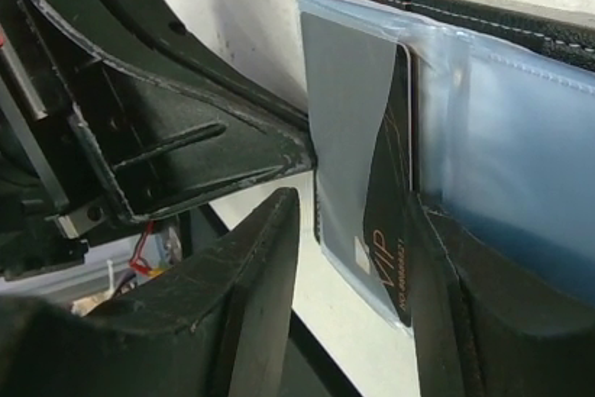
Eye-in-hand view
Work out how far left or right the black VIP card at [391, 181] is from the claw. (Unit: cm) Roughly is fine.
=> Right 1 cm.
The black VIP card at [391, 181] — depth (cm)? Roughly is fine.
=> 15 cm.
